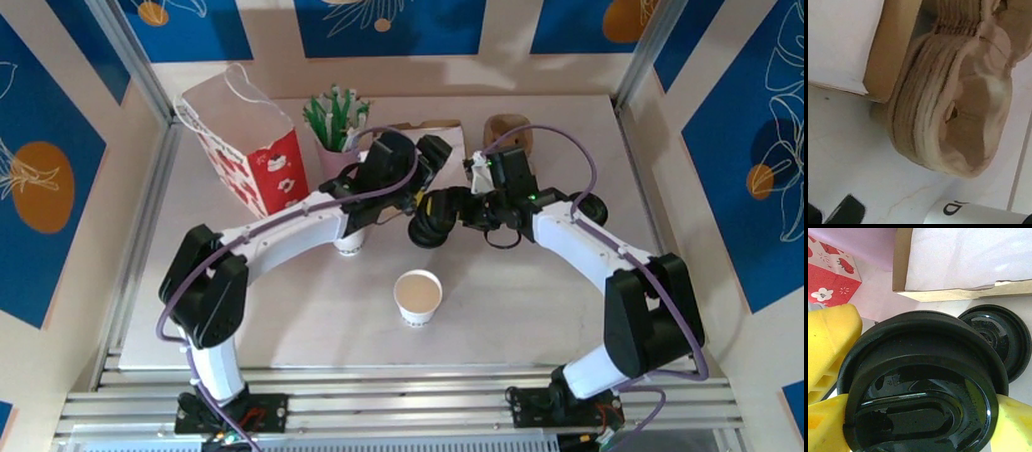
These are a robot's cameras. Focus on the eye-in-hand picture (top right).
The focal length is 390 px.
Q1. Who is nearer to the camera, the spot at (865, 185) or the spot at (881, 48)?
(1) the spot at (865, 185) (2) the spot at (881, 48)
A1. 2

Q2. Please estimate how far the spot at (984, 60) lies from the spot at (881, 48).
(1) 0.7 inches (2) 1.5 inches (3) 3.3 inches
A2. 3

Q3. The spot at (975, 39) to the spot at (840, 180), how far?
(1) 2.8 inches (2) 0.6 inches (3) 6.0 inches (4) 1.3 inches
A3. 3

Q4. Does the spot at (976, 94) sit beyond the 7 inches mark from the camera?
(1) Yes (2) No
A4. 1

